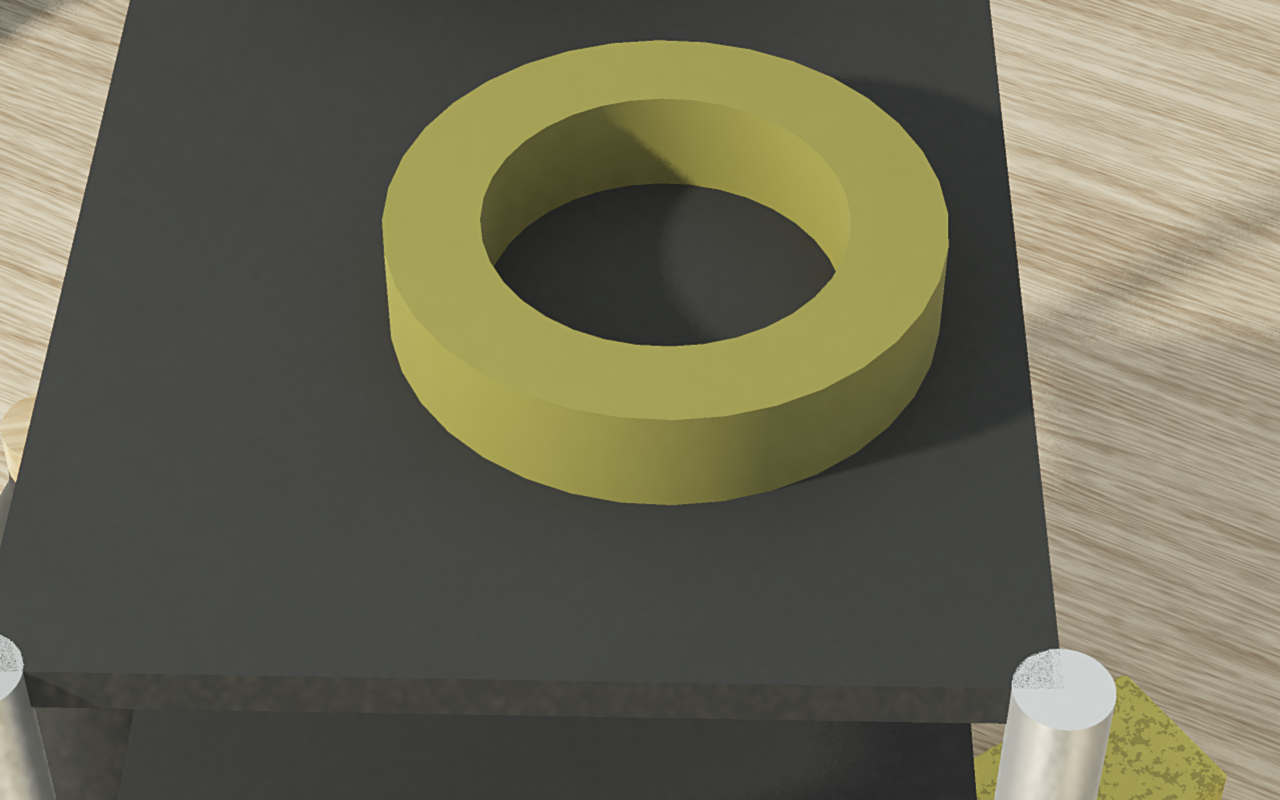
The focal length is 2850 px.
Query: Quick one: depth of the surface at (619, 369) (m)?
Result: 0.553
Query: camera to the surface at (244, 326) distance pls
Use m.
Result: 0.596
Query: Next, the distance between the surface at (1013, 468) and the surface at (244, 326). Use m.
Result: 0.162
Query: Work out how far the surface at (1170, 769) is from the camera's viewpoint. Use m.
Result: 1.141
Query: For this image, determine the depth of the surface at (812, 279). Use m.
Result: 0.606
